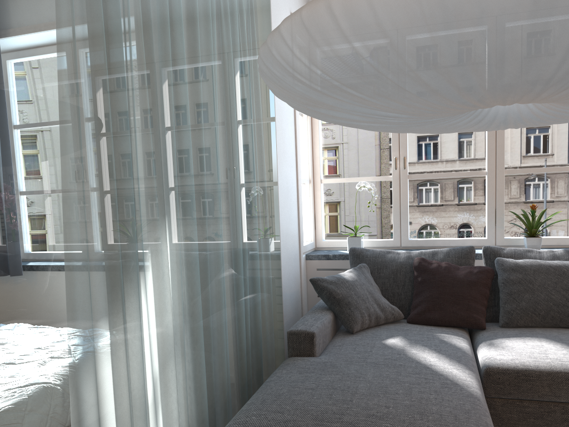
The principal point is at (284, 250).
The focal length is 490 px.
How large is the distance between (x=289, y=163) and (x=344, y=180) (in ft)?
2.39

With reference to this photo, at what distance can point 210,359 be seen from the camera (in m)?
2.16

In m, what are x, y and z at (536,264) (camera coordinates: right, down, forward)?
(1.50, 0.08, 2.93)

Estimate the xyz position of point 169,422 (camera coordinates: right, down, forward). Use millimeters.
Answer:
(-428, 637, 1824)

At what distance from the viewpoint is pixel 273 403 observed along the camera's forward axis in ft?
6.33

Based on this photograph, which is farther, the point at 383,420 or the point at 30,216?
the point at 383,420

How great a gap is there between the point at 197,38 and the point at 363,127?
2.96 feet

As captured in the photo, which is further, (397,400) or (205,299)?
(205,299)

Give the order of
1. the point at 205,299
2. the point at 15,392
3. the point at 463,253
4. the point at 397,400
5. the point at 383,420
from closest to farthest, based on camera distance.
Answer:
the point at 15,392
the point at 383,420
the point at 397,400
the point at 205,299
the point at 463,253

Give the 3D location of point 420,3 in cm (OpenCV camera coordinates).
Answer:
(24, -44, 88)

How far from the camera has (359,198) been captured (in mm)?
60649

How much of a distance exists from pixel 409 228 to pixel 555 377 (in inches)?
2299

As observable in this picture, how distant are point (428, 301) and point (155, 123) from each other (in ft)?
6.52

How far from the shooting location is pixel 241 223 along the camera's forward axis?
8.31 feet

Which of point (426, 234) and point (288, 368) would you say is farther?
point (426, 234)

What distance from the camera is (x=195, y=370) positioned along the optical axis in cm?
203

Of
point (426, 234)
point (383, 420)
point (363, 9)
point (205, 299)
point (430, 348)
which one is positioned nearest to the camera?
point (363, 9)

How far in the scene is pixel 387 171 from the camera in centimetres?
5883

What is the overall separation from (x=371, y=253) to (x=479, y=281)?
72 cm

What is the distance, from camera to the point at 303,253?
12.3 feet

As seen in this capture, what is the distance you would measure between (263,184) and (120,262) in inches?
56.3

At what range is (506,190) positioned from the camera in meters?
52.9

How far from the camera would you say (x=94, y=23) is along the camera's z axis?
56.7 inches
